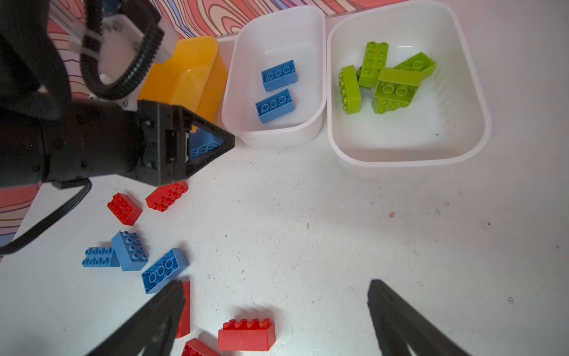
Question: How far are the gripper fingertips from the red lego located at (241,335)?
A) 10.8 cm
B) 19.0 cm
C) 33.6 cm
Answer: B

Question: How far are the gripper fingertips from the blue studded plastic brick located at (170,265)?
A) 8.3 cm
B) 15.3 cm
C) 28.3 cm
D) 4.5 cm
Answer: C

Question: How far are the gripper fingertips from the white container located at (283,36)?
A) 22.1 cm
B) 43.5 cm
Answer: B

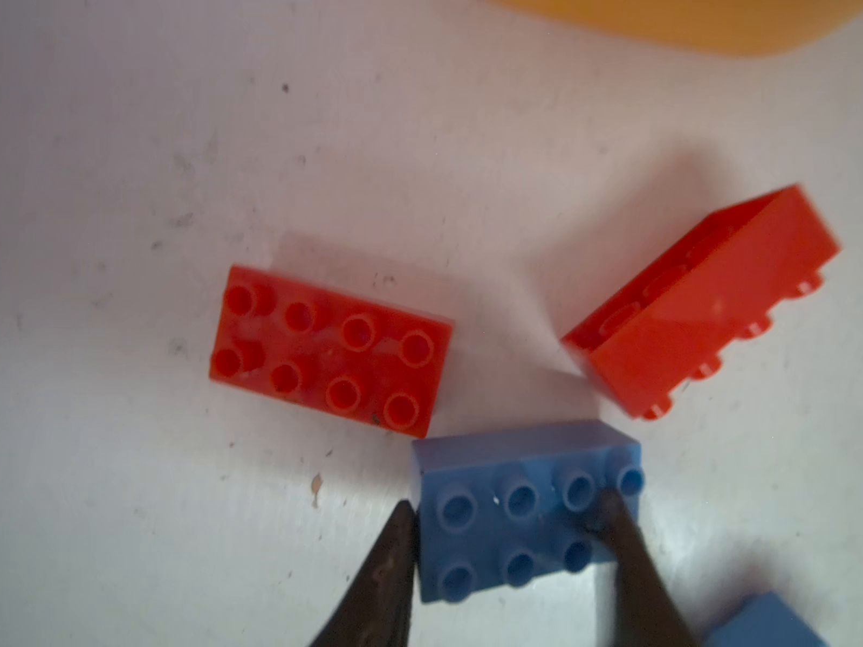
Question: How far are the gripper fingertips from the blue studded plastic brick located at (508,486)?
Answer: 1.9 cm

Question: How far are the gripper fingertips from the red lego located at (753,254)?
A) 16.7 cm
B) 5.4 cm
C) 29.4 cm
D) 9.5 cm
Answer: D

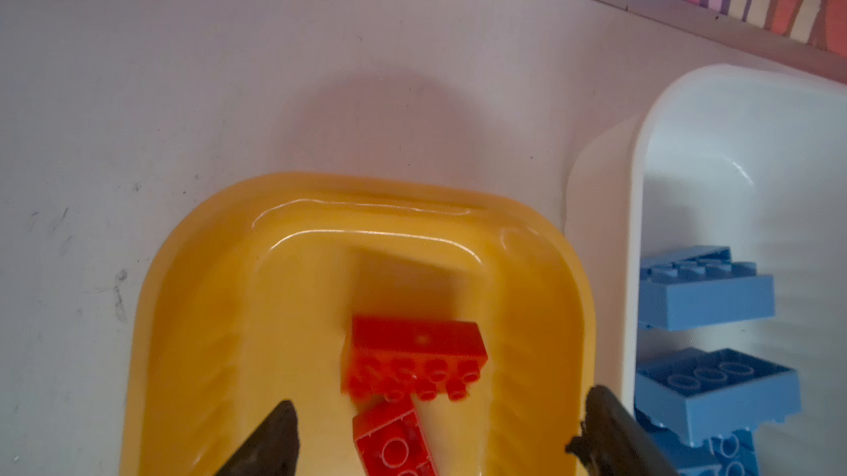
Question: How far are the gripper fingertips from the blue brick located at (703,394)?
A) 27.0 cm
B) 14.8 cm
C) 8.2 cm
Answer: B

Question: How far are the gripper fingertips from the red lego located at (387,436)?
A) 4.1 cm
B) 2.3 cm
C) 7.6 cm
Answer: C

